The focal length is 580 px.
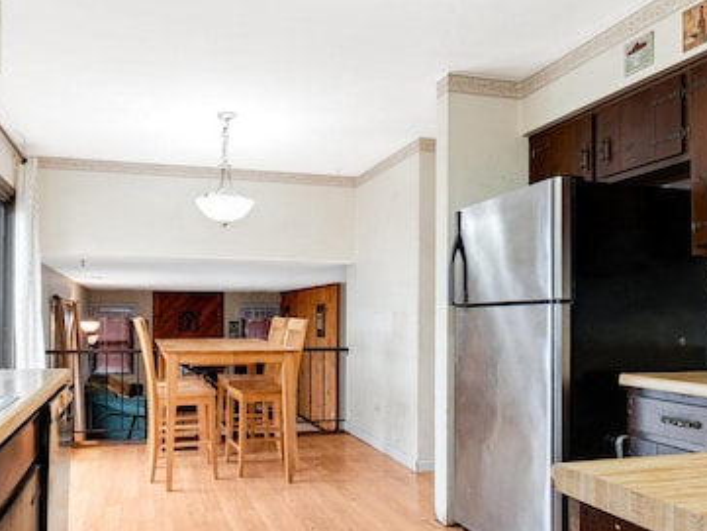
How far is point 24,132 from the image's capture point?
3817mm

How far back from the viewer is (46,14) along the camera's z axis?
7.98 feet

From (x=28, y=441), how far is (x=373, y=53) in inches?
91.8

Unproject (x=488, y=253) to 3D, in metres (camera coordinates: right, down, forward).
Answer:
(0.60, -0.04, 2.76)

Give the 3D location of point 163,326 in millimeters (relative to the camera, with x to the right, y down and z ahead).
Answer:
(-2913, 932, 8516)

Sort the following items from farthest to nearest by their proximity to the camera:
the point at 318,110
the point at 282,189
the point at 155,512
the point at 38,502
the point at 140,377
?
the point at 140,377 → the point at 282,189 → the point at 318,110 → the point at 155,512 → the point at 38,502

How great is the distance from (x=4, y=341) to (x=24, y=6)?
2566mm

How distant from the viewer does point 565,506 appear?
2298mm

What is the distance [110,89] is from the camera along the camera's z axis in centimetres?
322

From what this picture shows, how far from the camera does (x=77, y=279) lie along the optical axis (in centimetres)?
619

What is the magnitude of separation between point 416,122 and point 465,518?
244 centimetres

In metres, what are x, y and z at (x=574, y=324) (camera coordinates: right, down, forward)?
(0.84, 0.24, 2.37)

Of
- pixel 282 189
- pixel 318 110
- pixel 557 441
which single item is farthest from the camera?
pixel 282 189

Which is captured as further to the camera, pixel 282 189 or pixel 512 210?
pixel 282 189

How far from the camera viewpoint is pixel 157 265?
5090mm

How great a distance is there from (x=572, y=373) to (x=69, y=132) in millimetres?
3456

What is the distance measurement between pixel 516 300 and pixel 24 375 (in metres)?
2.01

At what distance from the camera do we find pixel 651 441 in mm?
2197

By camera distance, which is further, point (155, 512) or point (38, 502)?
point (155, 512)

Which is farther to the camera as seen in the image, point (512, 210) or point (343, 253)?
point (343, 253)

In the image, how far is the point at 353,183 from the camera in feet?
17.2

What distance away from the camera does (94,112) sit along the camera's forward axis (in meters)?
3.55

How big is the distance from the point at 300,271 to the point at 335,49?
2.95 meters
